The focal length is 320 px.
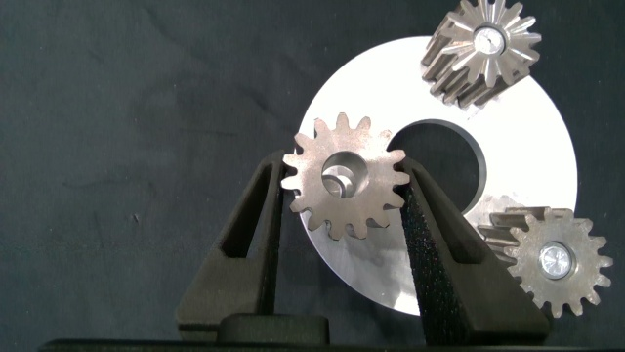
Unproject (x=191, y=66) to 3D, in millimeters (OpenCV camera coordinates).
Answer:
(-64, -58, 167)

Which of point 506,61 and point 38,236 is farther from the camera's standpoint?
point 38,236

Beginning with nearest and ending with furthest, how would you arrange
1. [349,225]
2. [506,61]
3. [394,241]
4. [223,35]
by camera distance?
[349,225], [506,61], [394,241], [223,35]

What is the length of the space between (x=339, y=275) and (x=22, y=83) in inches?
7.58

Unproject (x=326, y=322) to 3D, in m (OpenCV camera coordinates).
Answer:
(0.003, 0.028, 0.061)

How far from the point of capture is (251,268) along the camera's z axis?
2.85 inches

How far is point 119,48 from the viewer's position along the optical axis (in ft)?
0.553

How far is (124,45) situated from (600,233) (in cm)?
26.4

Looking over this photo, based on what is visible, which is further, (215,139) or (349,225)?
(215,139)

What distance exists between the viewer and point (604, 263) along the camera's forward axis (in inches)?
4.75

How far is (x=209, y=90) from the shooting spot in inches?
6.53

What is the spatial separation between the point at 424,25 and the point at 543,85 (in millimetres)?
70

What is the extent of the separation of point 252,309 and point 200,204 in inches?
4.14

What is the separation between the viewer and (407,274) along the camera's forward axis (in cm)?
14.8

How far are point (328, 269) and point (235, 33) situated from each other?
0.434 ft

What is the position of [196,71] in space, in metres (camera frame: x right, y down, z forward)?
(-0.061, -0.055, 0.167)

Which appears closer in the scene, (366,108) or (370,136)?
(370,136)

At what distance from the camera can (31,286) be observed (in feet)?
0.512

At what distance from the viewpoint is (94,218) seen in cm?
15.9

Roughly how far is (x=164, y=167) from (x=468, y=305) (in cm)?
14.8

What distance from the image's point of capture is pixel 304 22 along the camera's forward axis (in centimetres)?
17.0

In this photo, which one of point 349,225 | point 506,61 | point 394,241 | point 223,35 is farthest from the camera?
point 223,35

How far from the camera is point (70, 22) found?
170mm
